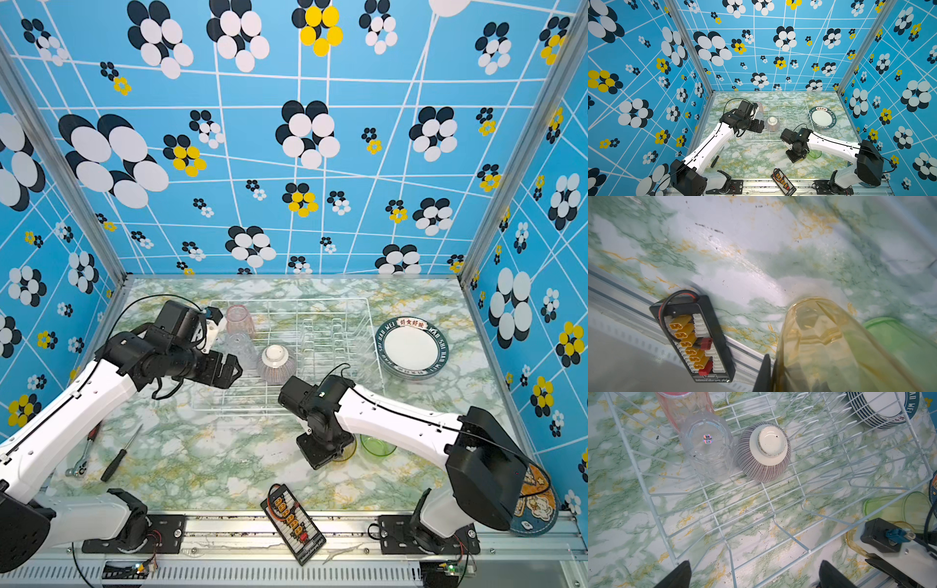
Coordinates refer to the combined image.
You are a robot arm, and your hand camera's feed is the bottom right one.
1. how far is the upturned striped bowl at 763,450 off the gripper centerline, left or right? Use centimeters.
Maybe 1.8 cm to the right.
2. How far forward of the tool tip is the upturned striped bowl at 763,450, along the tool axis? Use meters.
0.164 m or so.
